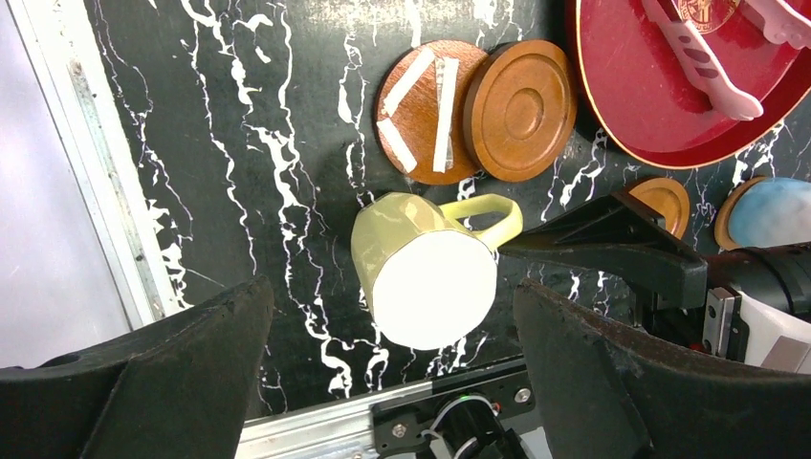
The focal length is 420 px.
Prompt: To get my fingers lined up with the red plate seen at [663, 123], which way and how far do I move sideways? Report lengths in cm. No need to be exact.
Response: right by 25 cm

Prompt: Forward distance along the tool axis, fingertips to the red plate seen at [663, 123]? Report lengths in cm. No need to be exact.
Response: 25 cm

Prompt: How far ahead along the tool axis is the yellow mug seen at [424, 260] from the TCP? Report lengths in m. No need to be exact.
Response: 0.06 m

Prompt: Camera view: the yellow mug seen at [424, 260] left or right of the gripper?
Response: right

